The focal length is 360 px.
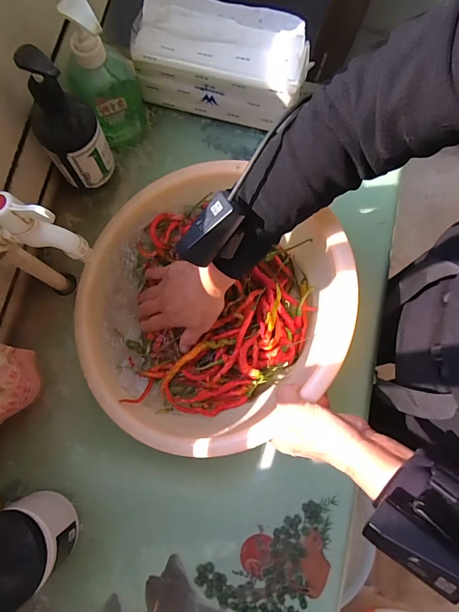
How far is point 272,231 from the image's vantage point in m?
0.348

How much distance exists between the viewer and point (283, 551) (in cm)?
42.3

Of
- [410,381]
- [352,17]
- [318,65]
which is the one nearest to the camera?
[410,381]

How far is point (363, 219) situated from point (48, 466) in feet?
1.764

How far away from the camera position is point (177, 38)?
0.471m

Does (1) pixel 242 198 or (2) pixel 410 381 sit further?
(2) pixel 410 381

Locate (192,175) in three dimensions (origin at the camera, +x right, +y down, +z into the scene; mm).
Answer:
(-49, -166, 469)

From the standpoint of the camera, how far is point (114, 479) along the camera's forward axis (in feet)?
1.478

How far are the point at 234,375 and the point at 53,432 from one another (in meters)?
0.243

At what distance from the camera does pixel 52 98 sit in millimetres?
377

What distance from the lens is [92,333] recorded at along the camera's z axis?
1.555ft

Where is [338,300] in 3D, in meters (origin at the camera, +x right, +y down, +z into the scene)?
(0.115, -0.005, 0.389)

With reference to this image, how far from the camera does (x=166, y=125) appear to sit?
1.782 feet

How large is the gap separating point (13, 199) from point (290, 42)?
1.311 feet

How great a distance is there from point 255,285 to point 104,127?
0.952 ft

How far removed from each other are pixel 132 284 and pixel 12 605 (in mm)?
363

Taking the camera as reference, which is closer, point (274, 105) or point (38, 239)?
point (38, 239)

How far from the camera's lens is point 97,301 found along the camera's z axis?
0.489 m

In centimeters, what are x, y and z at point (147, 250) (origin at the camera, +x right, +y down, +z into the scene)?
(-11.7, -7.7, 51.2)

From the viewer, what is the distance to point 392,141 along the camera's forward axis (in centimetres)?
27.5

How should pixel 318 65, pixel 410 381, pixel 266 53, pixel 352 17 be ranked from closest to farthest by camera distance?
pixel 410 381, pixel 266 53, pixel 352 17, pixel 318 65

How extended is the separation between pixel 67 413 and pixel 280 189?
377 millimetres

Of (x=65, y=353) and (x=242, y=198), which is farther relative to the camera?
(x=65, y=353)
